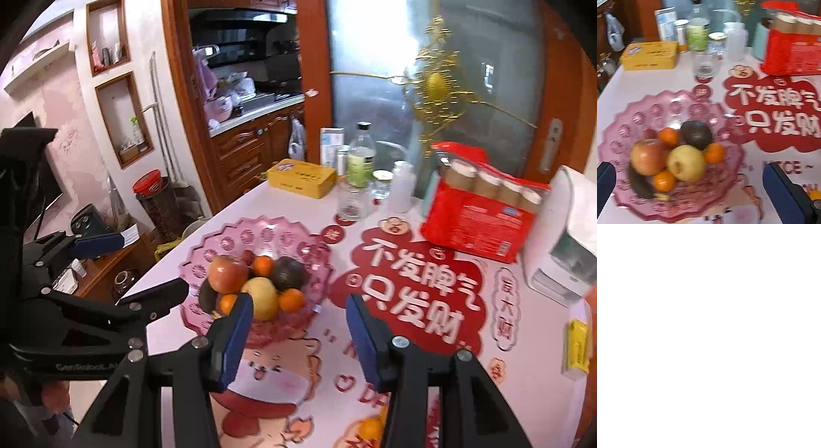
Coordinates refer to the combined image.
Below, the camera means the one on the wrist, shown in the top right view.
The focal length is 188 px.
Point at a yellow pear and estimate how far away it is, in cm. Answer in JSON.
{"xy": [684, 162], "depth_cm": 30.9}
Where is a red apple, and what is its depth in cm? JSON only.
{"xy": [647, 156], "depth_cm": 30.1}
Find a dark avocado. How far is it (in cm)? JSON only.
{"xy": [696, 133], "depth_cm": 34.7}
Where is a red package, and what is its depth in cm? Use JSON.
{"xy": [798, 50], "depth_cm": 45.5}
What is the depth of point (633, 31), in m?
2.04
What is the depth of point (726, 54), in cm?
62.0
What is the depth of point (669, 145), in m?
0.37
